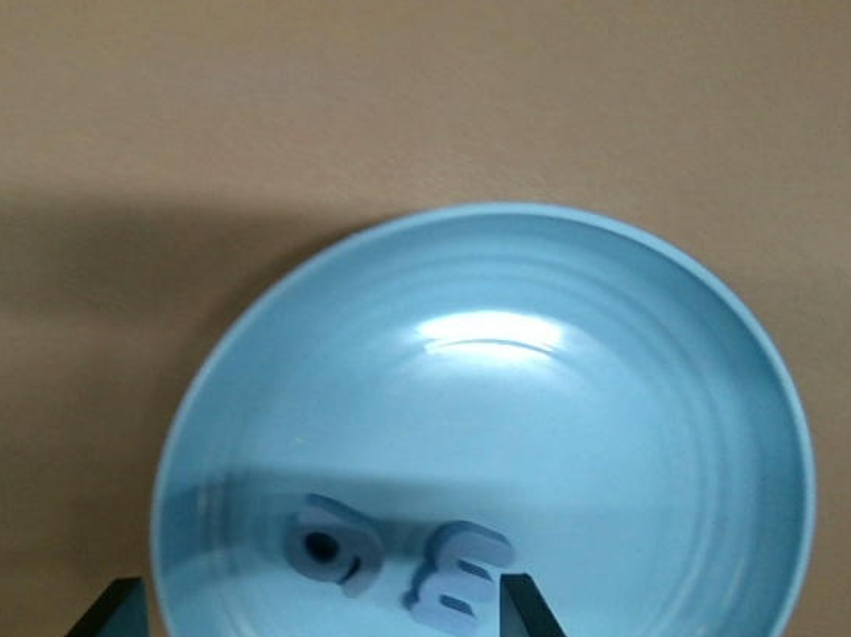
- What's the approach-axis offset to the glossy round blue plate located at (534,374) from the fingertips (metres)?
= 0.027
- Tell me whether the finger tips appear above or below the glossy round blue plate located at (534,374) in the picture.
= Below.
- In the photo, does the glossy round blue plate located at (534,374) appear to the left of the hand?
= No.
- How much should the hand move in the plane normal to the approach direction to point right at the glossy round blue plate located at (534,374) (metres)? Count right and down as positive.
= 0.064, -0.054
